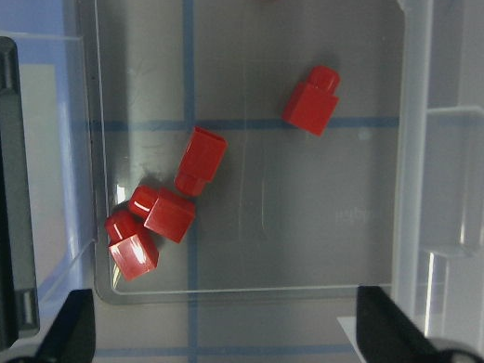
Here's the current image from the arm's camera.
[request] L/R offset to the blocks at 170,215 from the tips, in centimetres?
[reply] It comes to 3.1 centimetres left.
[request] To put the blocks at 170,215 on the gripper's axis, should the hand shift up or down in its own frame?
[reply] Shift down.
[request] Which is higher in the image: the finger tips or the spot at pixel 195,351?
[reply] The finger tips are higher in the image.
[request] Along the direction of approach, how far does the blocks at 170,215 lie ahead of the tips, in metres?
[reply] The blocks at 170,215: 0.226 metres.
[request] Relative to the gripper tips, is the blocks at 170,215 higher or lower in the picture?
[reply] The blocks at 170,215 is higher in the picture.
